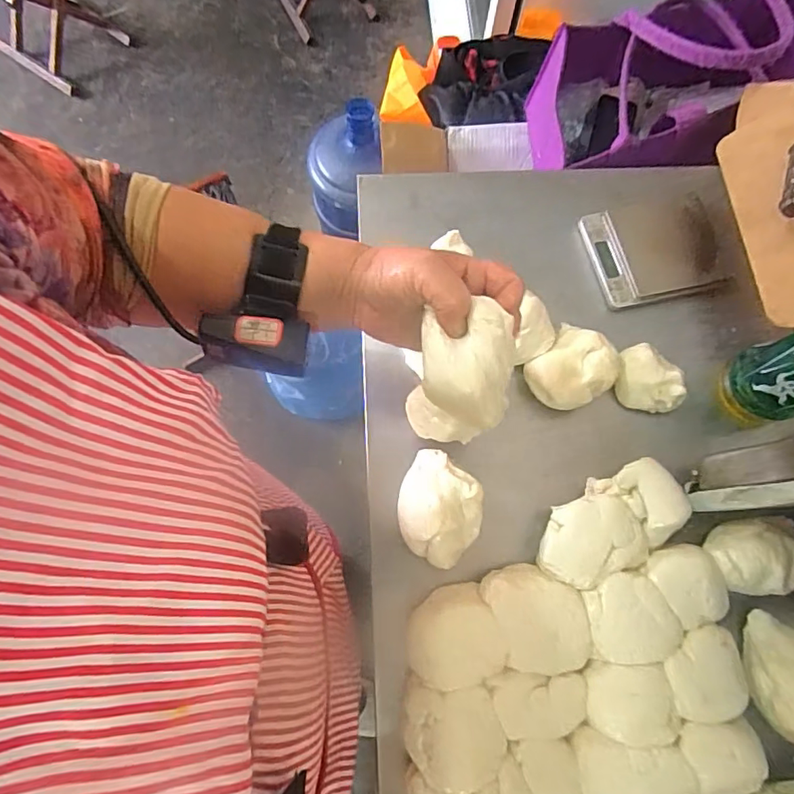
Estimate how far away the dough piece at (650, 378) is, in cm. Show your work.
Edge pixels: (613, 389), (686, 389)
Real size ≈ 6.8 cm
Apparent size = 686 − 613 = 73 px
Focal length ≈ 520 px
Depth = focal length × real size / apparent size = 520 × 6.8 / 73 = 48.4 cm
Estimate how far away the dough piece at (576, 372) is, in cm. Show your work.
Edge pixels: (605, 336), (542, 404)
Real size ≈ 8.4 cm
Apparent size = √((605 − 542)² + (404 − 336)²) = 93 px
Depth = focal length × real size / apparent size = 520 × 8.4 / 93 = 47.0 cm
